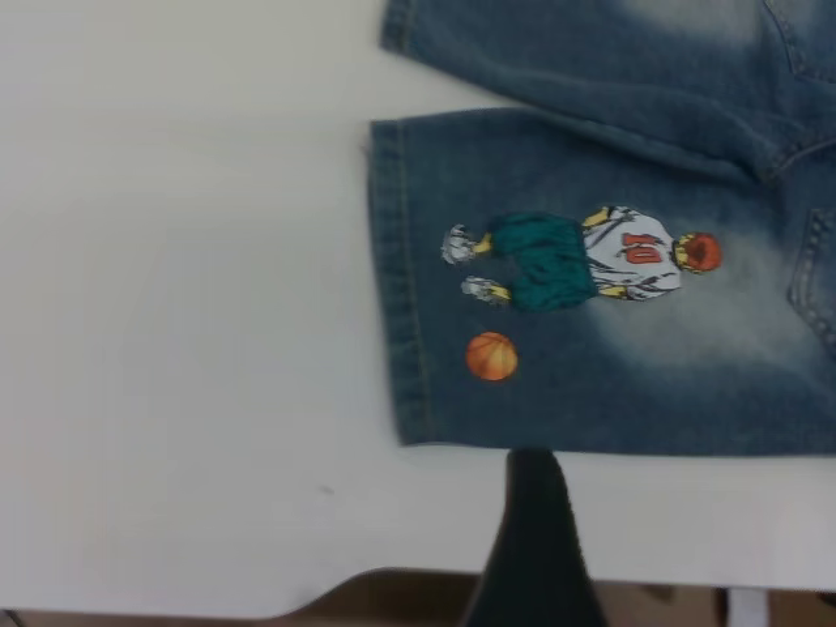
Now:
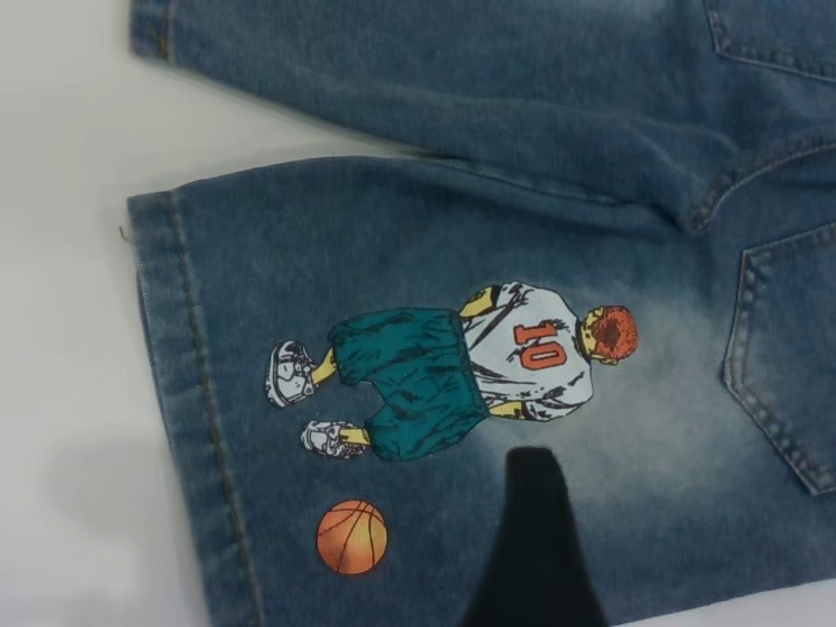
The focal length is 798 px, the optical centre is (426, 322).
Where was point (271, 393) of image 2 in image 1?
[444, 255]
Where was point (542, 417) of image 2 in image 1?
[639, 297]
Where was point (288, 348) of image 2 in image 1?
[459, 228]
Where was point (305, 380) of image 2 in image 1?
[468, 249]
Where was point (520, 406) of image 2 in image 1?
[623, 290]
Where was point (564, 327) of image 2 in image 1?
[662, 243]
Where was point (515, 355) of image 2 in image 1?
[622, 253]
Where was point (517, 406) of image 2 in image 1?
[621, 290]
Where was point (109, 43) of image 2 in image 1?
[365, 42]
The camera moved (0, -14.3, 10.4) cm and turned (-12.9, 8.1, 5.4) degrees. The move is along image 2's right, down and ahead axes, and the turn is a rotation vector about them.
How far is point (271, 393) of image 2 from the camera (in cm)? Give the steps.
Match in image 1: (444, 255)
Lens distortion: small
Without the rotation = (444, 255) rotated by (12.9, -8.1, -5.4) degrees = (313, 70)
Disparity in y = 70 - 393 = -323 px
Pixels from centre = 70 - 322 = -252 px
Depth = (focal length · move down - pixels from centre · move ahead) / disparity = (798 · (-14.3) - (-252) · 10.4) / (-323) = (-11411.4 - (-2620.8)) / (-323) = -8790.6 / (-323) = 27.2 cm
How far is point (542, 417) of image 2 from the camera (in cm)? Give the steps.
Match in image 1: (639, 297)
Lens distortion: small
Without the rotation = (639, 297) rotated by (12.9, -8.1, -5.4) degrees = (515, 101)
Disparity in y = 101 - 417 = -316 px
Pixels from centre = 101 - 322 = -221 px
Depth = (focal length · move down - pixels from centre · move ahead) / disparity = (798 · (-14.3) - (-221) · 10.4) / (-316) = (-11411.4 - (-2298.4)) / (-316) = -9113 / (-316) = 28.8 cm
